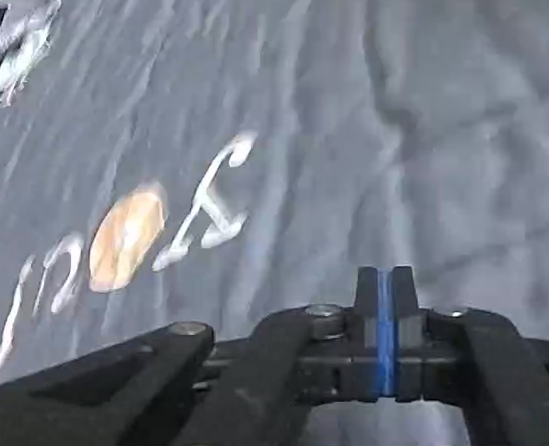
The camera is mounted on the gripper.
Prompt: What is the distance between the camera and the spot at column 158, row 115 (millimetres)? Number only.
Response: 396

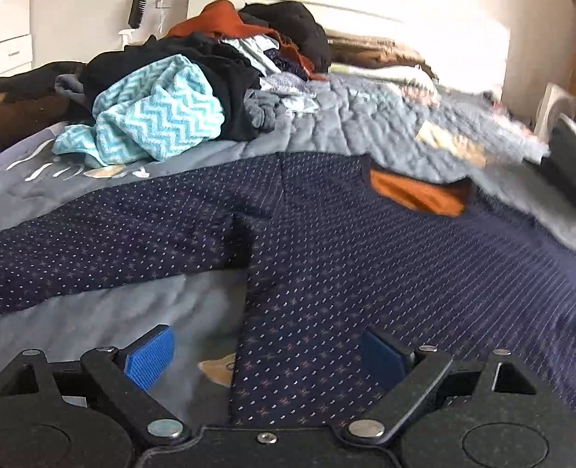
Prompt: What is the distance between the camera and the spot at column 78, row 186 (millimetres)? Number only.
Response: 365

